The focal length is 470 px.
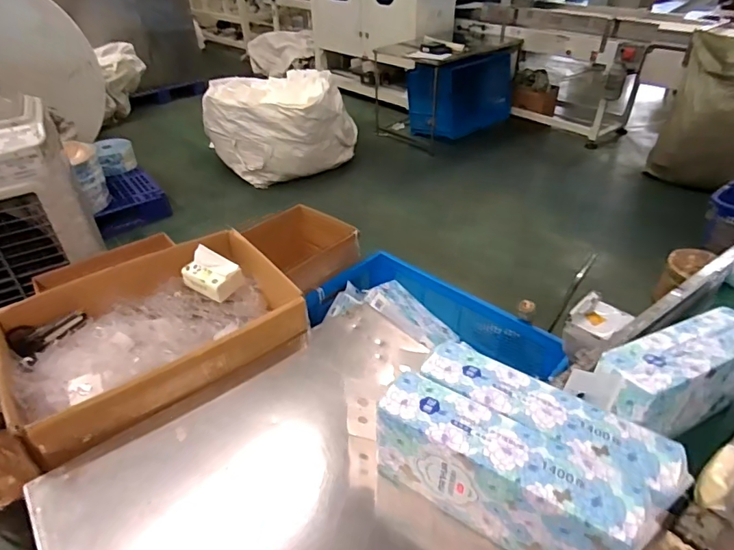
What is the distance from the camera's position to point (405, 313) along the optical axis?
1.708 metres

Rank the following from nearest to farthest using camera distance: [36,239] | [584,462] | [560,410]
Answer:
[584,462] → [560,410] → [36,239]

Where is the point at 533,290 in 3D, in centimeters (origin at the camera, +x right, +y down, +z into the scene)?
(80.0, 7.6, 228.0)

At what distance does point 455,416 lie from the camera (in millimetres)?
663

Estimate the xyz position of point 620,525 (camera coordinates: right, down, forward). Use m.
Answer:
(0.290, 0.287, 0.548)

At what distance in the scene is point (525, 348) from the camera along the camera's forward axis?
1.639m

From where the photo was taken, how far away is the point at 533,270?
2542 millimetres

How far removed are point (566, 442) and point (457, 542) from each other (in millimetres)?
265

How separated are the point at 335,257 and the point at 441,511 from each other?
1.077 m

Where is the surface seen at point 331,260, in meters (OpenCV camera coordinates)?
(-0.129, -0.050, 1.678)

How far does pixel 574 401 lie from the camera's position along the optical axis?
689 millimetres

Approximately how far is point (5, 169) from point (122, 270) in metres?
0.374

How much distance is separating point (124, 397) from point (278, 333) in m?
0.314

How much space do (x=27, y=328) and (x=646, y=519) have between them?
3.890 ft

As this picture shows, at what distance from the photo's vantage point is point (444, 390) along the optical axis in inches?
27.65

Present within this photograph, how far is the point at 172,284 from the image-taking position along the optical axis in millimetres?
1171

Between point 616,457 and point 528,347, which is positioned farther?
point 528,347

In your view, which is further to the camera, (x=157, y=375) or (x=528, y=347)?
(x=528, y=347)

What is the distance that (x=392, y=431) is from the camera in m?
0.684

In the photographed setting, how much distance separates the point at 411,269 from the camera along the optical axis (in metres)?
1.861

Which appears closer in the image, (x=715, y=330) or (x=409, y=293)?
(x=715, y=330)

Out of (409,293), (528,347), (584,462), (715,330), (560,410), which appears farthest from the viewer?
(409,293)

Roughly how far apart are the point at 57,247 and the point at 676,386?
146.2 centimetres
